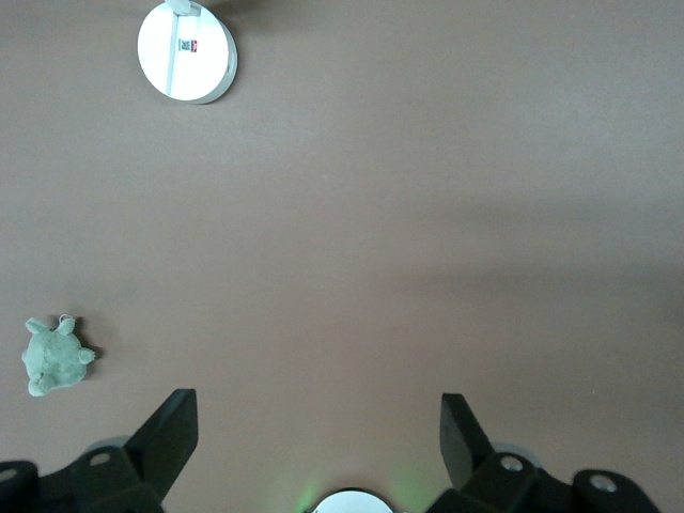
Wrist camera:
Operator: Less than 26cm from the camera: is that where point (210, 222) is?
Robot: No.
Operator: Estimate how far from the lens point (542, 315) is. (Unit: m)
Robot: Roughly 0.609m.
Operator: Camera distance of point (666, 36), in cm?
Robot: Roughly 51.5cm.
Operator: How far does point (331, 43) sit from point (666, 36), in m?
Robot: Roughly 0.419m.
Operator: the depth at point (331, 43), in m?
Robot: Roughly 0.536m.
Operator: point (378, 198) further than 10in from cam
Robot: Yes.
